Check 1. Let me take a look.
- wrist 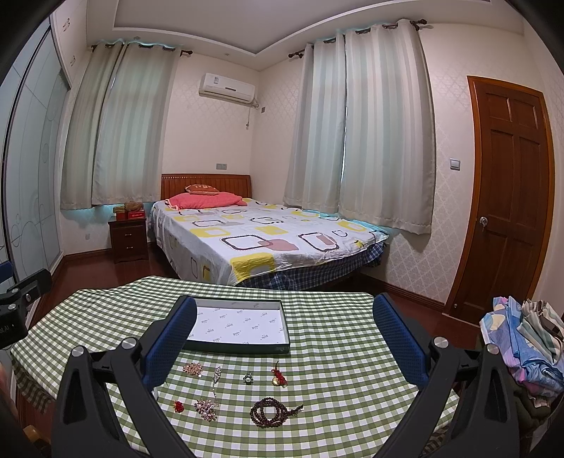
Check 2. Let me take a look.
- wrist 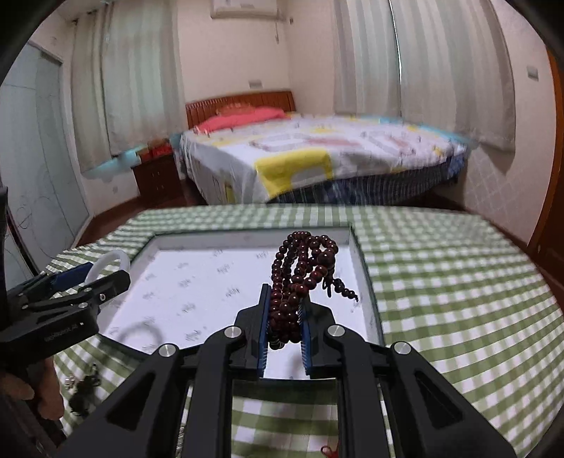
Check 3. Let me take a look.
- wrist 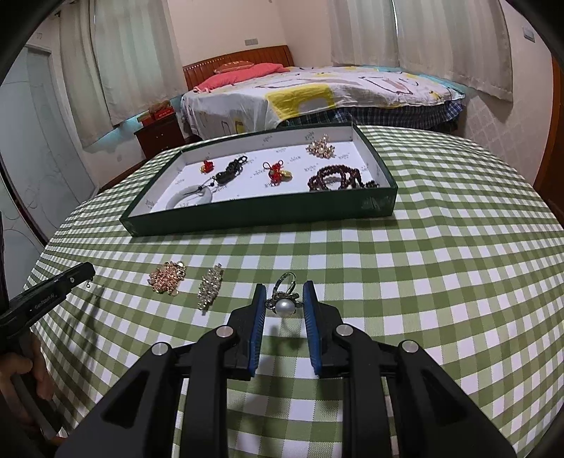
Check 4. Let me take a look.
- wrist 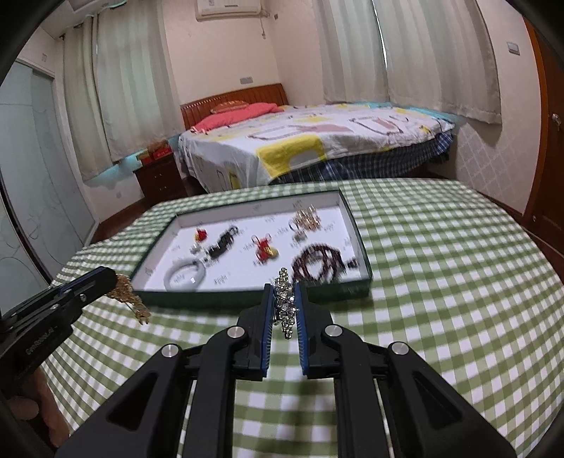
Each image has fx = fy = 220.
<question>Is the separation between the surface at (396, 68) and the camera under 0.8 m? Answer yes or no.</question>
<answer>No</answer>
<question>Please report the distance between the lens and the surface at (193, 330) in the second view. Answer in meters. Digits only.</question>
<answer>0.21</answer>
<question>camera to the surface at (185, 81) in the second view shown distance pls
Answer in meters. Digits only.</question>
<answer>1.77</answer>
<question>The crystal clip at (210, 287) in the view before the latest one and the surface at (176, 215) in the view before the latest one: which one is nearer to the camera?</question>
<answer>crystal clip at (210, 287) in the view before the latest one</answer>
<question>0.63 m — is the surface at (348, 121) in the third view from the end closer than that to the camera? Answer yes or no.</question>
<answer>No</answer>
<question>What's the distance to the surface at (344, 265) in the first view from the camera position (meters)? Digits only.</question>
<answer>1.40</answer>
